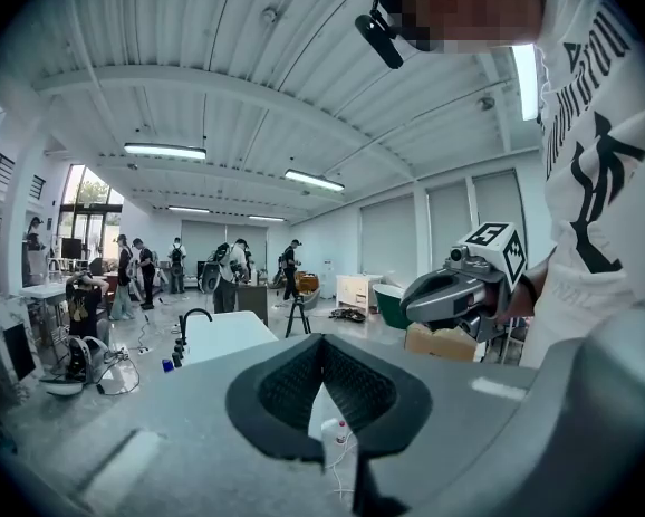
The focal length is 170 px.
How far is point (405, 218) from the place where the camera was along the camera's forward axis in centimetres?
340.9

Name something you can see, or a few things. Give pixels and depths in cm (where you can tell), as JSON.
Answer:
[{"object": "tub", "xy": [221, 334], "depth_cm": 128.0}, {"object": "bottle", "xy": [166, 365]}]

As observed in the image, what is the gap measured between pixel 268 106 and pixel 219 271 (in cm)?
213.7

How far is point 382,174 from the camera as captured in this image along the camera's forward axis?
316.6cm

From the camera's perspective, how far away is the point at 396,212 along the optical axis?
3575 millimetres

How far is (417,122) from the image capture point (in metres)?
1.658

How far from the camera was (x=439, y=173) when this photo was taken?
2682mm

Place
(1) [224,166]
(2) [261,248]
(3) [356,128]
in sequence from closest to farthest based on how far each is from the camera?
(3) [356,128] < (1) [224,166] < (2) [261,248]

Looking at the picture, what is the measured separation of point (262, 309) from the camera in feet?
8.665

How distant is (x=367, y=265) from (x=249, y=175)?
3.414 metres

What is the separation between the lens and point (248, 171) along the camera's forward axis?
292.1 cm

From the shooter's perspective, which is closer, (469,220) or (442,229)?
(469,220)

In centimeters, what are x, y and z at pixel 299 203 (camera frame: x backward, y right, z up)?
(-503.6, -70.7, 170.0)

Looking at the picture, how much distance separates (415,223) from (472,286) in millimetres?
3625

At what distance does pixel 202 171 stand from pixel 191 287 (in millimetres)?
4393

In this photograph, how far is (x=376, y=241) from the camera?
158.55 inches

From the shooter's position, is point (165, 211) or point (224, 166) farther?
point (165, 211)

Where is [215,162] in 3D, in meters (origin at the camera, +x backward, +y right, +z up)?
(-2.477, -1.923, 1.733)
